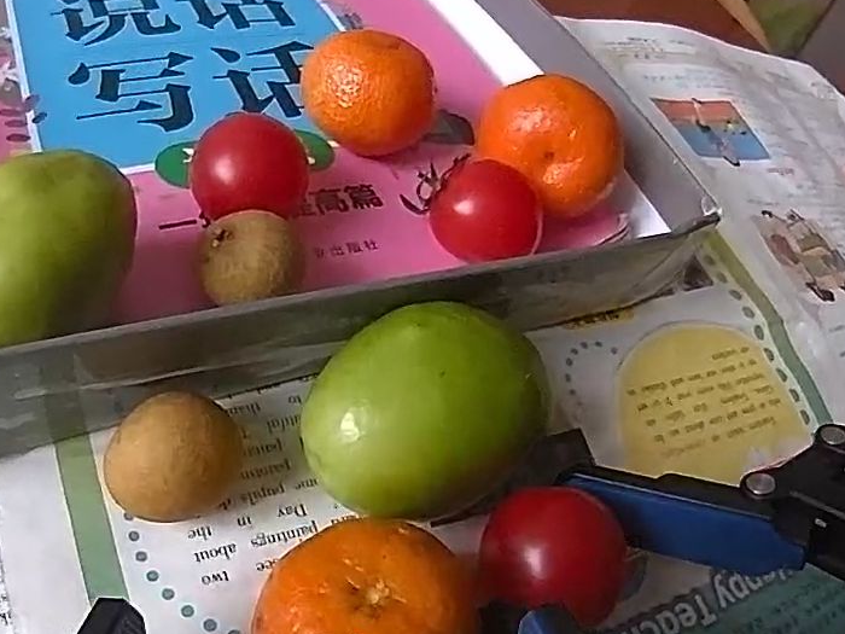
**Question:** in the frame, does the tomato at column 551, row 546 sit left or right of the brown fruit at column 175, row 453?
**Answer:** right

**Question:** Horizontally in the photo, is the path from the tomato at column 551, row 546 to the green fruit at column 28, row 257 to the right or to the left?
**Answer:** left

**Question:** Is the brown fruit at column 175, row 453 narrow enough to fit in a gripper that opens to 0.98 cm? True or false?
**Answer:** False

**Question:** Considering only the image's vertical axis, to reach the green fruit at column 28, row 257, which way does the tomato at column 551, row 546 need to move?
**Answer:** up

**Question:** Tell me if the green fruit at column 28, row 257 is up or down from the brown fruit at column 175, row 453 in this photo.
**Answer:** up

